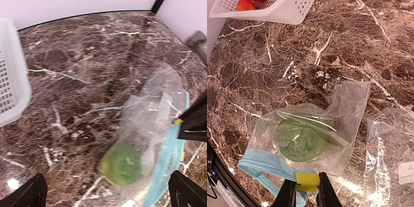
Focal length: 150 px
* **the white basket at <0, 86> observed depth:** 28.8 centimetres
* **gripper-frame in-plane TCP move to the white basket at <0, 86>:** 24.9 centimetres left, 0.8 centimetres up
